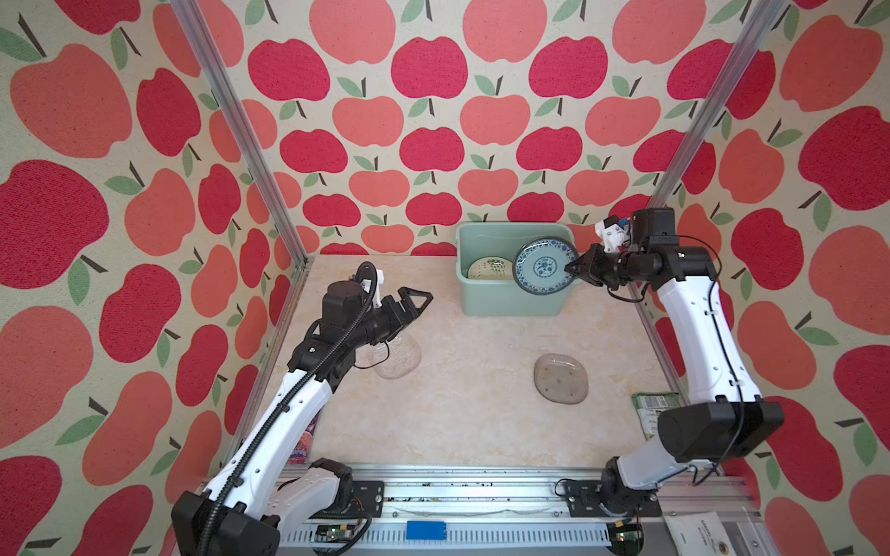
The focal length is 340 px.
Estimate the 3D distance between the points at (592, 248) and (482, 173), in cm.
48.9
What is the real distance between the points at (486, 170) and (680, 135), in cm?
52.8
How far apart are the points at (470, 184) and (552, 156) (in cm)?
25.1
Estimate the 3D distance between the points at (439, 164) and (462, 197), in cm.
13.3
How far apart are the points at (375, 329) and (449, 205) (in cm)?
61.8
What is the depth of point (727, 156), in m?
0.835
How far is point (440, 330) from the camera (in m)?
1.045
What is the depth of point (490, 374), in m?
0.953
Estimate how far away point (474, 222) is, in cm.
116.6
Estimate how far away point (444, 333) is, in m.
1.039
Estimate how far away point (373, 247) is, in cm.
123.9
